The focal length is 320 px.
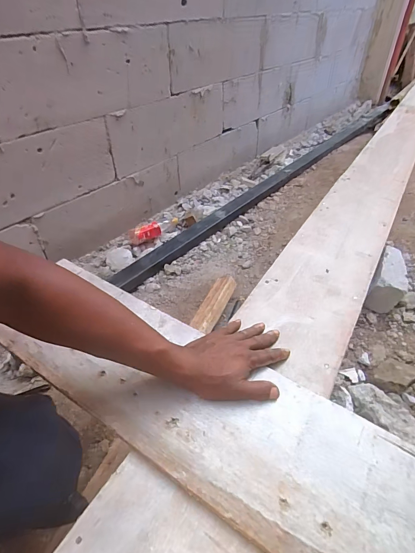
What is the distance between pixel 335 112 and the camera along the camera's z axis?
6.381 feet

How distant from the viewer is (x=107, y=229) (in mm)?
1092

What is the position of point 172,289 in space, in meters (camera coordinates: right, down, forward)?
(-0.108, 0.038, 0.986)

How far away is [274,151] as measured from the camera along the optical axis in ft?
5.35

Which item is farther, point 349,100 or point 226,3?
point 349,100

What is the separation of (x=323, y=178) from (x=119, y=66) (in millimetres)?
953

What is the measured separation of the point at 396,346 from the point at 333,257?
303 mm

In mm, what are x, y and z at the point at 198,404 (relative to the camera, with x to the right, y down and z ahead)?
(-12, 162, 412)

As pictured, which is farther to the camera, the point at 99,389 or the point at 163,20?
the point at 163,20

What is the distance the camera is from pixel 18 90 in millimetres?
716

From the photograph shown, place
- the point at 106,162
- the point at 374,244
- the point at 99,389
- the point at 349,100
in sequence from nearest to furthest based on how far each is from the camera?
the point at 99,389, the point at 374,244, the point at 106,162, the point at 349,100

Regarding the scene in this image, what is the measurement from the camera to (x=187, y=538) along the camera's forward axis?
1.056 feet

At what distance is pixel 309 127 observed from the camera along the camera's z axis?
1.83 metres

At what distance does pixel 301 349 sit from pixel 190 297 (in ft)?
1.65

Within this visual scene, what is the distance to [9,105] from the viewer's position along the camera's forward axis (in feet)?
2.34

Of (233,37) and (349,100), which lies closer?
(233,37)

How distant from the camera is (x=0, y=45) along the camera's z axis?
0.65m

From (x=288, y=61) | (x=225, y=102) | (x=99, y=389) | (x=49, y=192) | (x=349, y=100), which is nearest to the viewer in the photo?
(x=99, y=389)

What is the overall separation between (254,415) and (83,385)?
22.4 cm

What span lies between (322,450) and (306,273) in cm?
32.8

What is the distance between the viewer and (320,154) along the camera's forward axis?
1.57 metres

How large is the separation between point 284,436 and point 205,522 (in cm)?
12.4

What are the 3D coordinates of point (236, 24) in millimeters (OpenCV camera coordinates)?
(100, -886, 1129)
